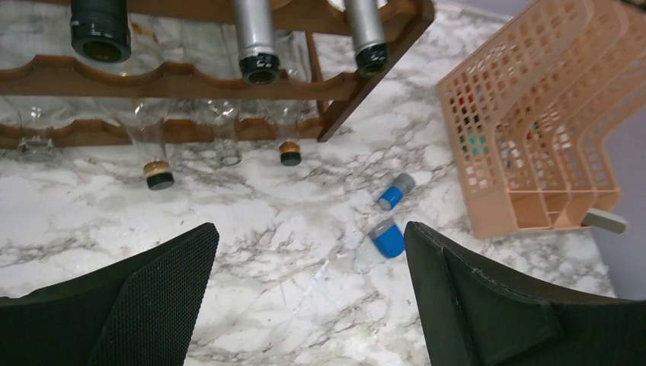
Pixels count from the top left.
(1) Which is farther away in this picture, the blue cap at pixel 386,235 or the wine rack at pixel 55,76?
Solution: the blue cap
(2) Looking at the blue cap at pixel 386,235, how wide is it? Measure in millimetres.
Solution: roughly 44mm
